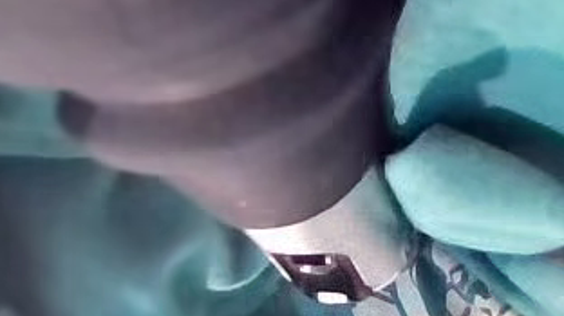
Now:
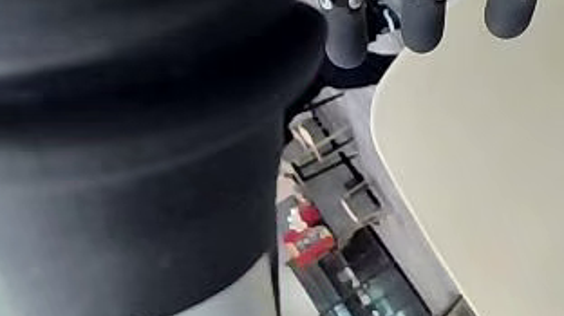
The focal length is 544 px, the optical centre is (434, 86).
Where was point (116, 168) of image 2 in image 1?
on the gripper
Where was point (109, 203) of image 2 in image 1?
on the gripper
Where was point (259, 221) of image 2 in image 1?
on the gripper
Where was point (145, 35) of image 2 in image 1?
on the gripper
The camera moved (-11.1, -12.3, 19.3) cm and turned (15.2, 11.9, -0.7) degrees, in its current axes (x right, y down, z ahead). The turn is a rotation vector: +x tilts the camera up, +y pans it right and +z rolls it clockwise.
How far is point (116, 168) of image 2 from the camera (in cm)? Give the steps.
In image 1: it moves with the camera, so can't triangulate
Depth ≈ 5.0 cm
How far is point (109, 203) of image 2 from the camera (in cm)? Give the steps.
In image 1: it moves with the camera, so can't triangulate
Depth ≈ 5.3 cm
